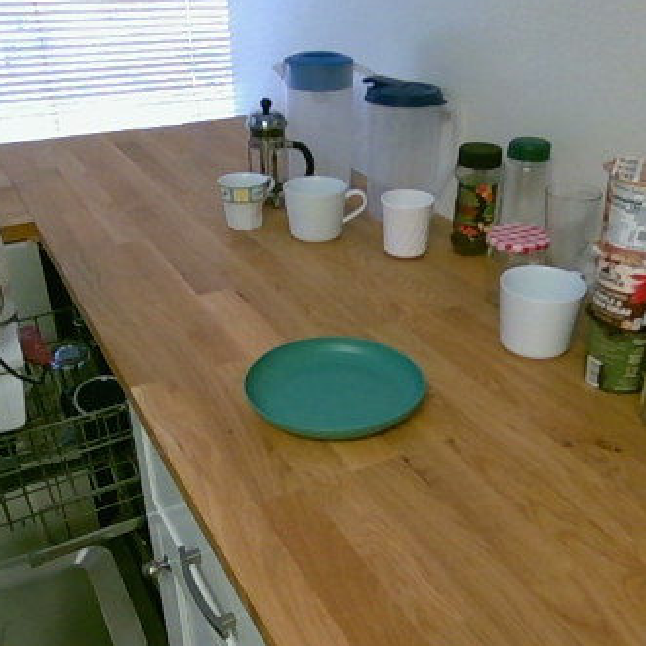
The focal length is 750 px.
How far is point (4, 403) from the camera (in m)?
0.93
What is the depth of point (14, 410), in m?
0.94
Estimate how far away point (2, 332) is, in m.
0.94
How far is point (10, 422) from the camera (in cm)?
94.9
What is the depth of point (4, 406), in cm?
93.6
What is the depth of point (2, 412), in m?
0.94
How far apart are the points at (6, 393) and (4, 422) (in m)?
0.04
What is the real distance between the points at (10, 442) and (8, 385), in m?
0.16
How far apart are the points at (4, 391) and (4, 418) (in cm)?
3.7
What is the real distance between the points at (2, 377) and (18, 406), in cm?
4.2
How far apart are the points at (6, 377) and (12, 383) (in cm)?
1.0
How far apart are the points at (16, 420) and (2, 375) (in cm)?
6.1
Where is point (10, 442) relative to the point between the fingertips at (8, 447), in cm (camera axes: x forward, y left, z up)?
-1.8, -1.1, 0.9
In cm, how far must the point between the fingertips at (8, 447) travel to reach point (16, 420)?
14.9
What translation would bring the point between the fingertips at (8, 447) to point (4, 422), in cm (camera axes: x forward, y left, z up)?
-13.3, -5.3, 4.1
